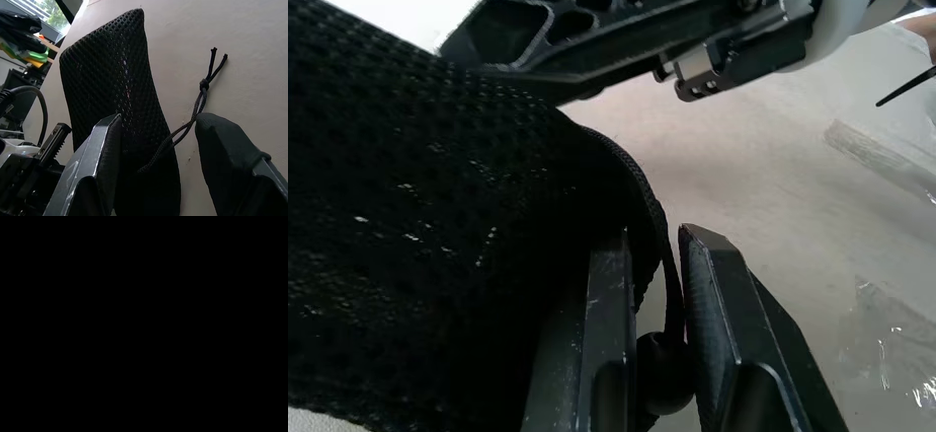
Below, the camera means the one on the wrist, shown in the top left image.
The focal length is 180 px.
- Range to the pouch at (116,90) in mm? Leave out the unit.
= 121
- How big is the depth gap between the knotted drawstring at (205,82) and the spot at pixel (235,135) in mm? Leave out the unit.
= 62
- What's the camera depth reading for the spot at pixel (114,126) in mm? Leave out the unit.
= 82
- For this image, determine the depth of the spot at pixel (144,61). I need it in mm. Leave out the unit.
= 131
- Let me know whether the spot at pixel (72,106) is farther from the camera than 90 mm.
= Yes.
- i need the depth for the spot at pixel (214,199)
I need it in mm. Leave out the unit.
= 76
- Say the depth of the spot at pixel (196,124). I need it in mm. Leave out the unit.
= 95
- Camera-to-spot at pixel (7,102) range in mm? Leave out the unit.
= 139
